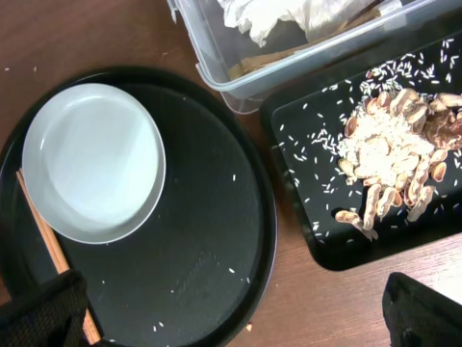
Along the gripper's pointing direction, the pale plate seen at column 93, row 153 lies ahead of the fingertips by 0.284m.
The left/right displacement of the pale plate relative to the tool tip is 0.173m to the left.
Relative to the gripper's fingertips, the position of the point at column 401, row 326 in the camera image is lower.
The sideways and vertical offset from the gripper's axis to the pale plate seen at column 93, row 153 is 0.173m to the left and 0.066m down.
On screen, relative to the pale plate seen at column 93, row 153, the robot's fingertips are lower.
